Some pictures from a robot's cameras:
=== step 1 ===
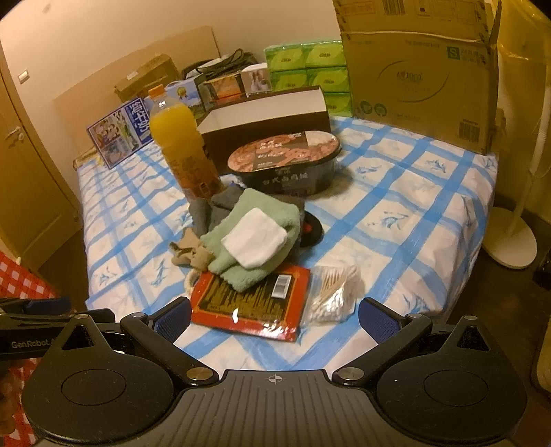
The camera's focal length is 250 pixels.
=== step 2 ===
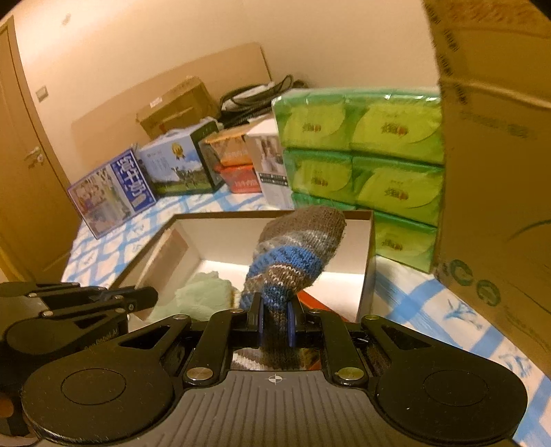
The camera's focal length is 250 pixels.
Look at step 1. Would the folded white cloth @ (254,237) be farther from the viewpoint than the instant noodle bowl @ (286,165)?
No
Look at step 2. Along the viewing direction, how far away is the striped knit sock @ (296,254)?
Its depth is about 14.4 cm.
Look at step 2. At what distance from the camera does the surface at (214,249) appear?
Close to 46.3 cm.
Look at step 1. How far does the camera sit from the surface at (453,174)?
Maybe 42.4 cm.
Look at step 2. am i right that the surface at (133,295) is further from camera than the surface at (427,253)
No
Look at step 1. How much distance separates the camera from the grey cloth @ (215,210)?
47.8 cm, roughly.
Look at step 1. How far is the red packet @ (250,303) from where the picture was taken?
About 32.4 cm from the camera.
